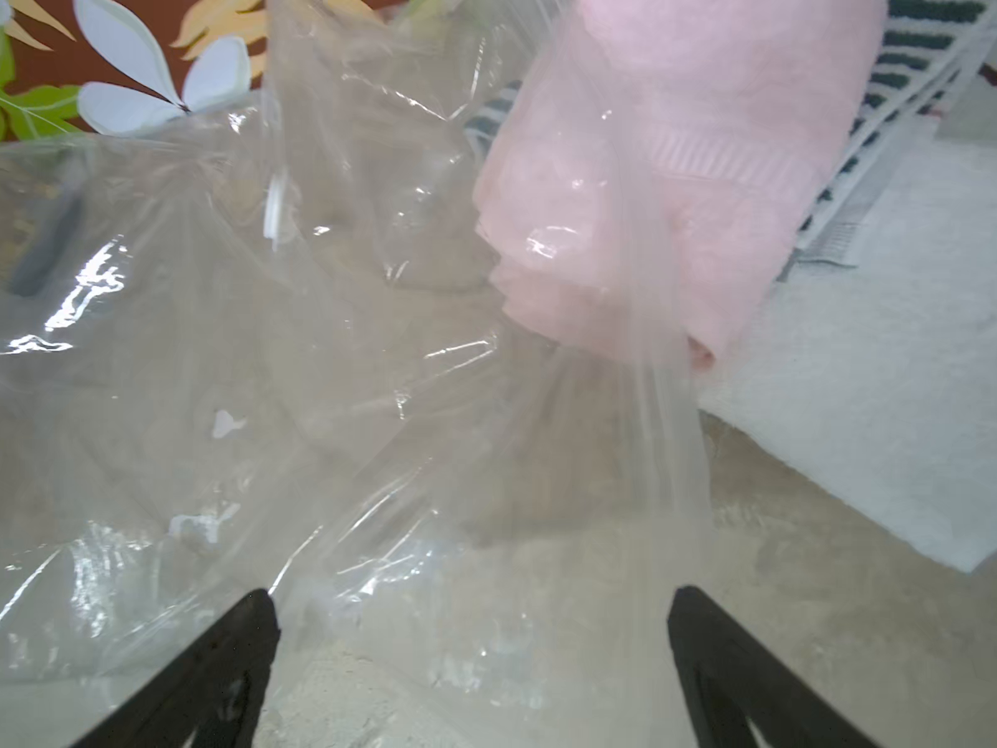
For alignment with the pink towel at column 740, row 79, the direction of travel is right.
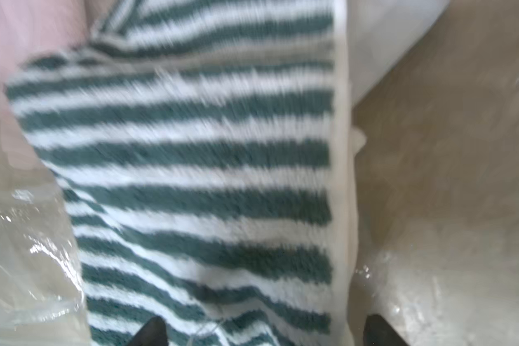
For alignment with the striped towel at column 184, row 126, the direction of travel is left.
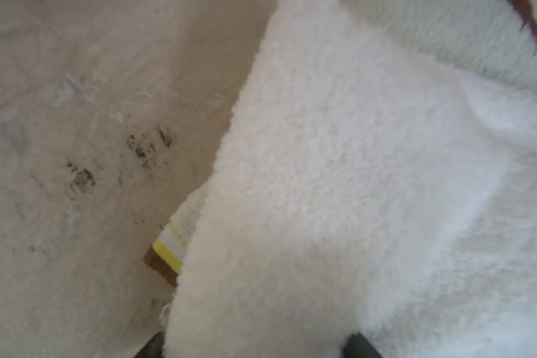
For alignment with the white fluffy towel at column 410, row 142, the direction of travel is right.
